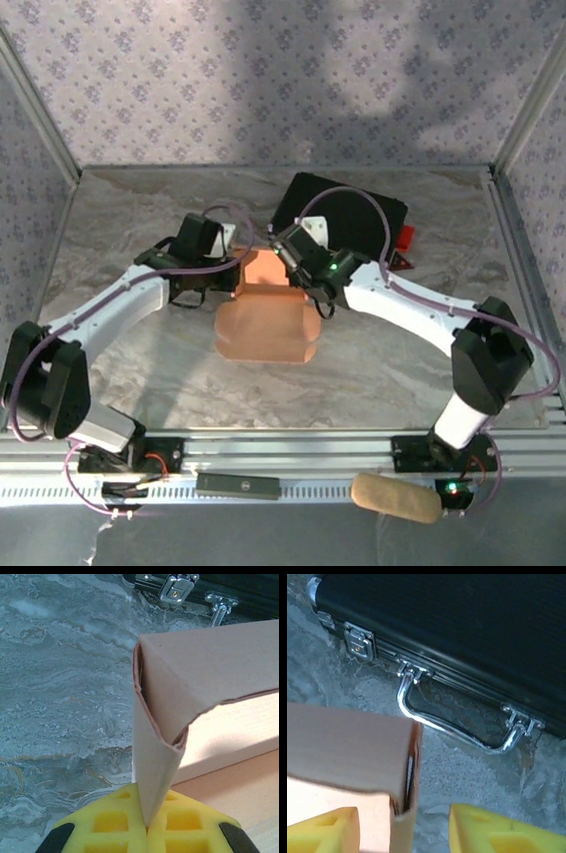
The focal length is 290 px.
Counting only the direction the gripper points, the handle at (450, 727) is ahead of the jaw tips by six inches.
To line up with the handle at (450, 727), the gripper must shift right.
